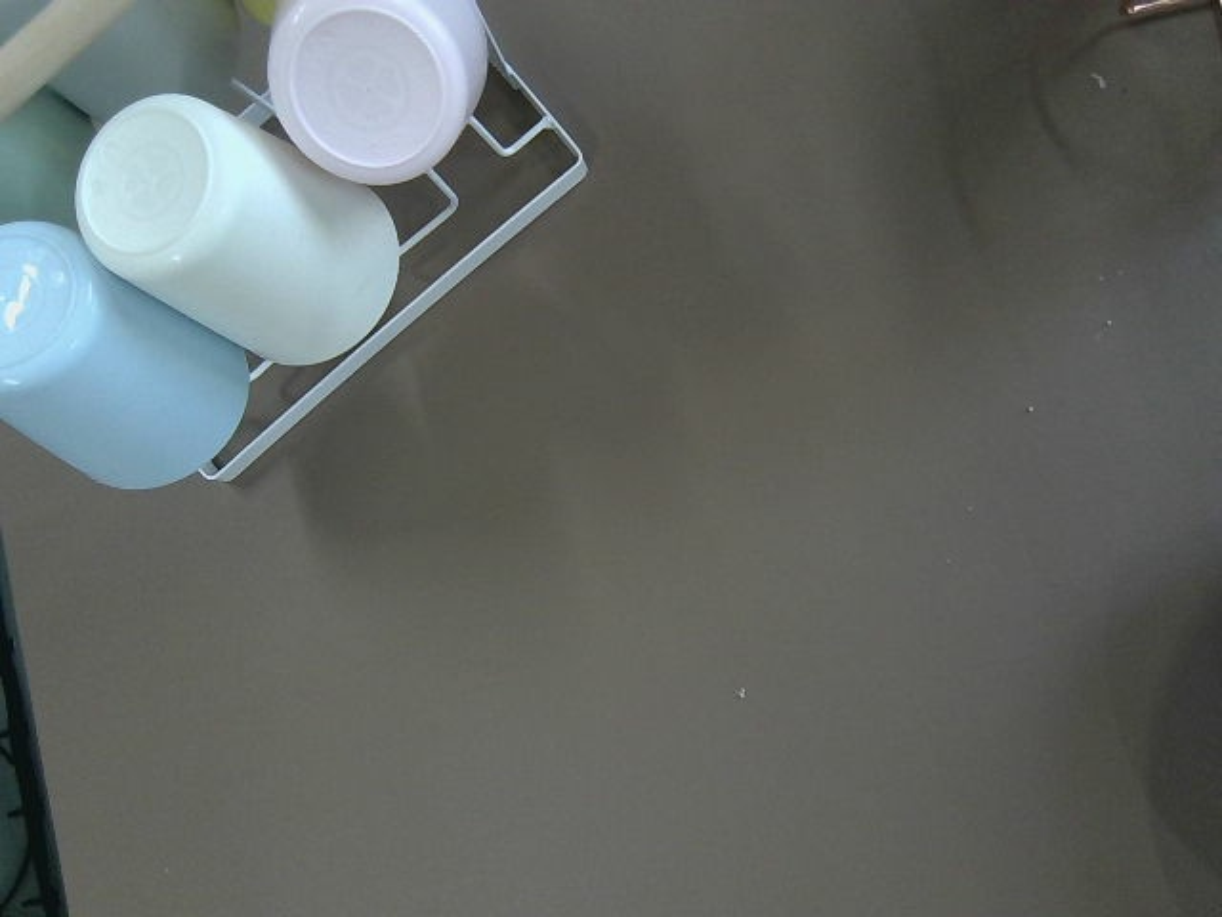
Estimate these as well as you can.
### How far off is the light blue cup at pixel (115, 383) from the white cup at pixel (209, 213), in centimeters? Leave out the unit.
6.4

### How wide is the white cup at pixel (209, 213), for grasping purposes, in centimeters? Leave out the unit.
6.1

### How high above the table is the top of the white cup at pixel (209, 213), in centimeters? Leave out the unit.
16.5

